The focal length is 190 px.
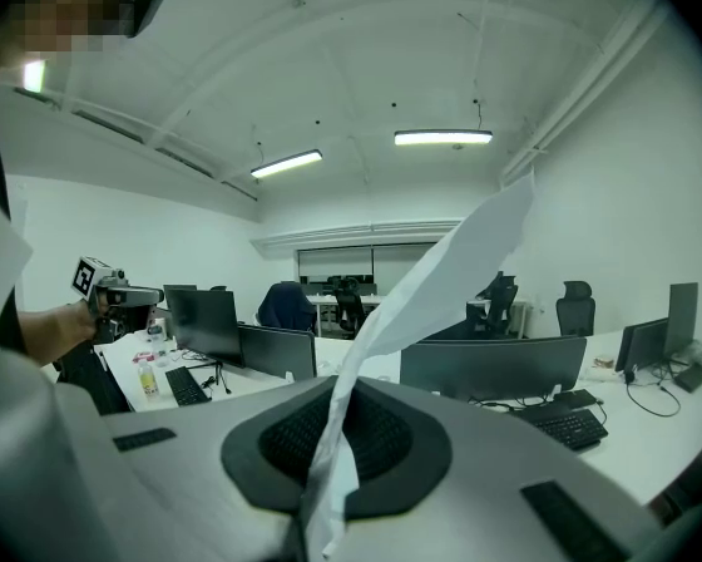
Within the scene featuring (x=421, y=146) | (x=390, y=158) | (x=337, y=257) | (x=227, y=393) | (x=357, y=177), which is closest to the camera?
(x=227, y=393)

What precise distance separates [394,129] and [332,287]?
3.109 metres

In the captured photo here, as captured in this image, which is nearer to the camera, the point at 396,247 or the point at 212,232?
the point at 212,232

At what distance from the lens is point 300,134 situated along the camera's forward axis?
8.124 ft

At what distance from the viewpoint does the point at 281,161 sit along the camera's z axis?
7.616ft

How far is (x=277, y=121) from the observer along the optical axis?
6.975ft

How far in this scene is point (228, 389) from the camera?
0.715m

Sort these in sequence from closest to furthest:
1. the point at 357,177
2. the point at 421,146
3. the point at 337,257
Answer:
the point at 421,146 < the point at 357,177 < the point at 337,257

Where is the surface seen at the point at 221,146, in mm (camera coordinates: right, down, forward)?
(-2153, -2274, 2376)

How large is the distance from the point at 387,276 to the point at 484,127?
125.18 inches

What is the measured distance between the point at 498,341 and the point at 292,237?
12.202 feet

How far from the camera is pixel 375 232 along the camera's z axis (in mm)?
3540

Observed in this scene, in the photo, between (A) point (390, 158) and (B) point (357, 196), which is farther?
(B) point (357, 196)

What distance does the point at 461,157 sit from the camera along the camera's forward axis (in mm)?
2916

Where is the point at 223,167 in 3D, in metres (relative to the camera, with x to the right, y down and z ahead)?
(-2.456, -2.221, 2.915)

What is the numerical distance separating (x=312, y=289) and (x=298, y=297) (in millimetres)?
2308

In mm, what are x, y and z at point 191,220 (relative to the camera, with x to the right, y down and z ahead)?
(-2674, -1028, 2506)

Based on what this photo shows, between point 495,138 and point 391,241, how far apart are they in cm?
266.3

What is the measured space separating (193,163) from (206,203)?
788mm

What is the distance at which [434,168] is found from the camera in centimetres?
328.3

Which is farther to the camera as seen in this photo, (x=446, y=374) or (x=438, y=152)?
(x=438, y=152)

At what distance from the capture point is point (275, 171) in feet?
8.210

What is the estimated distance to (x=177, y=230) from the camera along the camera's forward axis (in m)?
2.269
